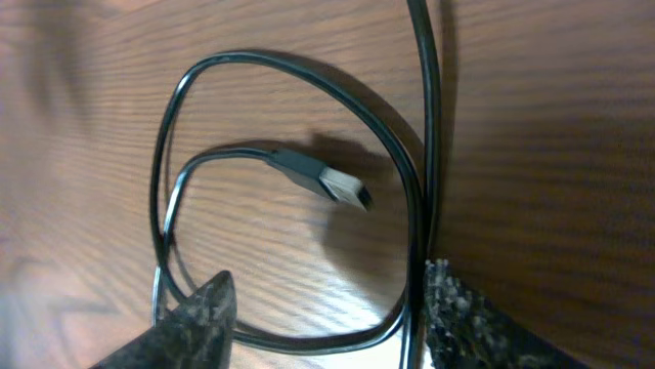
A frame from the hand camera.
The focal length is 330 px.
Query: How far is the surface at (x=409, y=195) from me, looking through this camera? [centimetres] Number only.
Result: 9.6
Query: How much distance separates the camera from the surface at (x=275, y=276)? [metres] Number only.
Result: 0.130
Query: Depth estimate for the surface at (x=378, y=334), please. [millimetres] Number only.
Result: 105
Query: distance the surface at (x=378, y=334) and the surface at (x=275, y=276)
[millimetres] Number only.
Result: 45
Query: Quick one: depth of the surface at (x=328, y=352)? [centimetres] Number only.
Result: 11.6
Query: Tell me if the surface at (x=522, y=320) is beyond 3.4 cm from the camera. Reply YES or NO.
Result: YES
